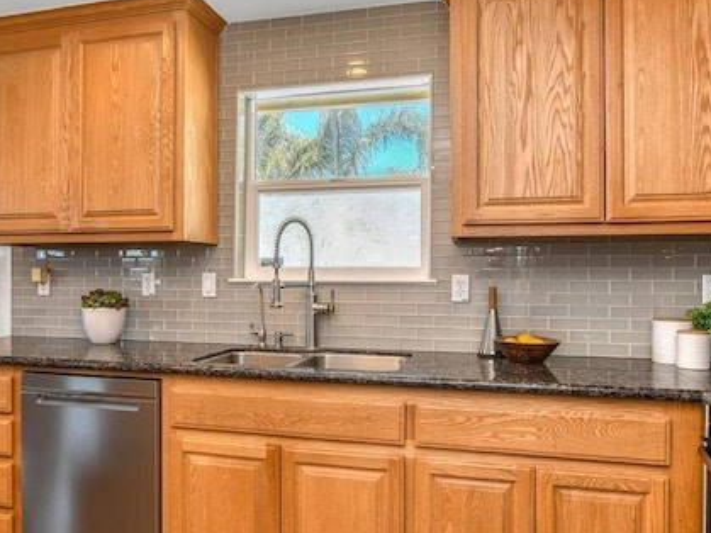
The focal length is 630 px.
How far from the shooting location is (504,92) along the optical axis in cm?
229

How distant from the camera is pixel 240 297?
2.90 m

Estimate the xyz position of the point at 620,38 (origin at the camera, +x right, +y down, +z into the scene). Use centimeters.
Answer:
(91, -79, 222)

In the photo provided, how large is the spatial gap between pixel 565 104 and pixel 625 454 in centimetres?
117

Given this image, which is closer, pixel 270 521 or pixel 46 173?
pixel 270 521

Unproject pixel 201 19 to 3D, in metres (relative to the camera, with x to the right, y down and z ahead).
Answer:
(-0.68, -1.09, 2.70)

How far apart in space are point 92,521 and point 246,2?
2.22 meters

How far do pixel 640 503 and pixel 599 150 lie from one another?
114 centimetres

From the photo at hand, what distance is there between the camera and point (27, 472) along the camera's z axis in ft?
7.78

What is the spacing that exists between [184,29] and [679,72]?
1.88m

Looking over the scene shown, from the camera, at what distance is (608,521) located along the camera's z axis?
194cm

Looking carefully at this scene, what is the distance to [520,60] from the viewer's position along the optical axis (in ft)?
7.48

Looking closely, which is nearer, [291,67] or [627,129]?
[627,129]

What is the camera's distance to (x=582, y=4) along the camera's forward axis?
2.24 metres

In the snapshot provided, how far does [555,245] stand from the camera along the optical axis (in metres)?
2.60

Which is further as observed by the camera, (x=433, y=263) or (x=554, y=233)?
(x=433, y=263)

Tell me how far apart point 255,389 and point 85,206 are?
118cm

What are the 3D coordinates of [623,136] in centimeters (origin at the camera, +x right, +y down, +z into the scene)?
(91, -45, 221)

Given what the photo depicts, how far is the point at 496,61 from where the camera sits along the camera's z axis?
229 cm

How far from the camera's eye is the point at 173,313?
296cm

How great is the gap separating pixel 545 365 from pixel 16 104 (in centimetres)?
250
